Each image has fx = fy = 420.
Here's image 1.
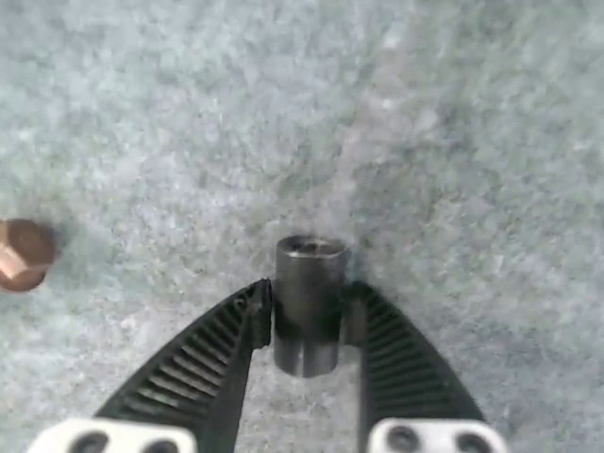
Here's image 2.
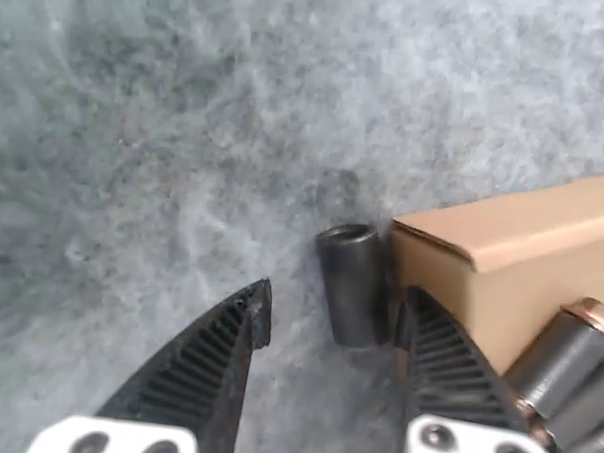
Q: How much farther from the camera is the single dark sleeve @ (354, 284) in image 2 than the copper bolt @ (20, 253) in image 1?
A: 2.2 cm
